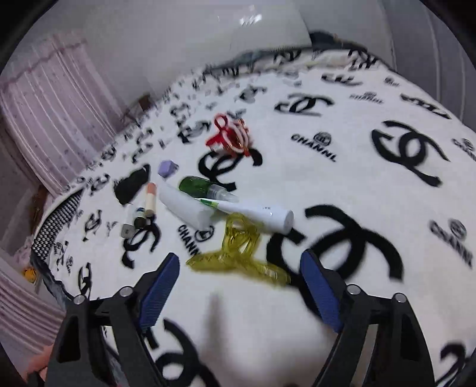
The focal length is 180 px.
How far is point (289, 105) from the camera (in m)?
0.30
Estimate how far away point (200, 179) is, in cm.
24.7
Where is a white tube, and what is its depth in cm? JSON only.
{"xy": [184, 208], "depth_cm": 22.1}
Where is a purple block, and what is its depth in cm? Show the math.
Pixel: (167, 168)
Opposite edges: (160, 176), (173, 161)
Size in pixels = √((173 − 160)² + (176 − 161)²) = 20 px
Actual size ≈ 3.7 cm
Depth = focal length × actual size / size in pixels = 180 × 3.7 / 20 = 33.3 cm
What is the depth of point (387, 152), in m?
0.16
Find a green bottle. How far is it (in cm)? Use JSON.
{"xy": [202, 186], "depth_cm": 23.6}
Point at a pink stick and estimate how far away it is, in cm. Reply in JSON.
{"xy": [150, 198], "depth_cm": 30.1}
